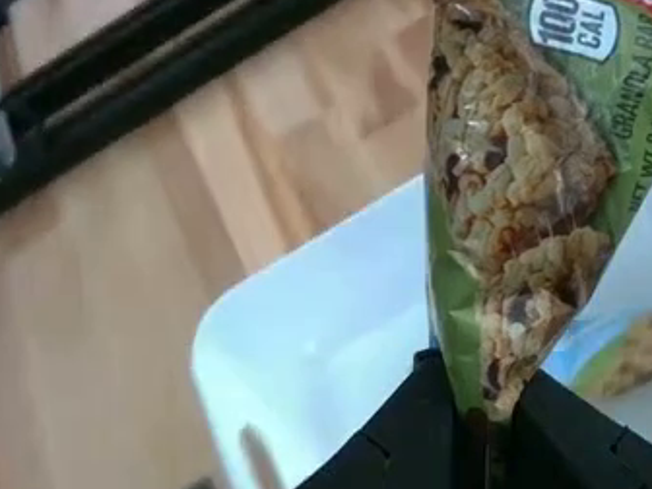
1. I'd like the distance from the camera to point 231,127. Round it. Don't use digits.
Fifteen inches
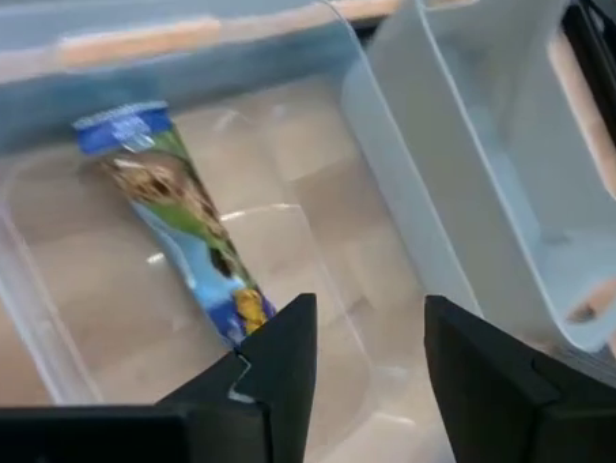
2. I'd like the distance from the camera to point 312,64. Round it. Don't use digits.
Nine inches
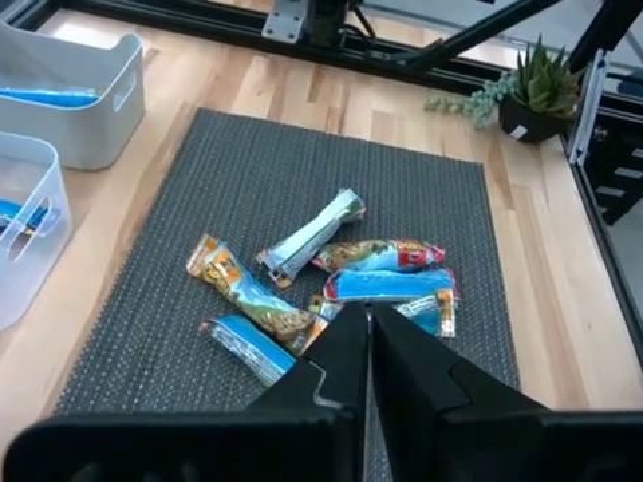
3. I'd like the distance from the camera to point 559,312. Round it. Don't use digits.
Seventeen inches
